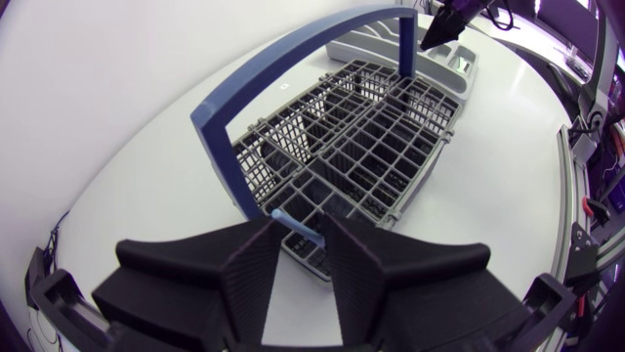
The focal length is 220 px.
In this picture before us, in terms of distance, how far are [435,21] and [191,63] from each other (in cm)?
59.2

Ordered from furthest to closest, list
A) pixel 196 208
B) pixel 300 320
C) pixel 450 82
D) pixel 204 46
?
pixel 204 46 > pixel 450 82 > pixel 196 208 > pixel 300 320

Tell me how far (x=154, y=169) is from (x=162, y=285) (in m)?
0.432

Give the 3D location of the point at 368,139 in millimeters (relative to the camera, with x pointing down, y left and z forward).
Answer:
(-17, -57, 186)

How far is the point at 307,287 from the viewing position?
8.52 inches

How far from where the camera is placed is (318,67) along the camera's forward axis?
0.488 m

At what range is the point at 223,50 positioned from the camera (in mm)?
578

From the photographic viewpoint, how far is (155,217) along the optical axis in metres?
0.305

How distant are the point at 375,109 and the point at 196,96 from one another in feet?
1.597

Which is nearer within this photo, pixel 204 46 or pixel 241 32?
pixel 204 46

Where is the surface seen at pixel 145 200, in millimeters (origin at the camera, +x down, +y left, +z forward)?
(77, 292, 330)

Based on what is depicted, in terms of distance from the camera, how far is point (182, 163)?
369 millimetres

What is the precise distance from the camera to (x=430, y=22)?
0.640 m

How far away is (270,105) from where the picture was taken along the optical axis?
42.6cm

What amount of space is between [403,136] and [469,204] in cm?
16.8

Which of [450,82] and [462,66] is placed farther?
[462,66]

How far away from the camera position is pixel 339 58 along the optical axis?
1.573 feet

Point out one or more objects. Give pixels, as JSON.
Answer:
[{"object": "thin light-blue stick", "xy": [297, 225]}]
